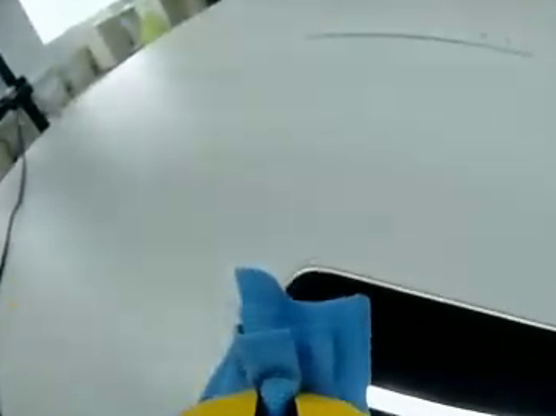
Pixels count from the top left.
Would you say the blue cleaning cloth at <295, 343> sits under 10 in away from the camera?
Yes
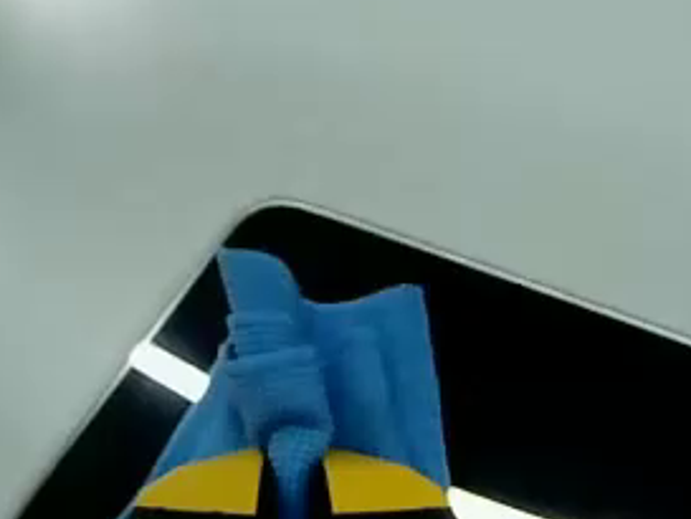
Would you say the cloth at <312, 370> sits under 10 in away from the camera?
Yes
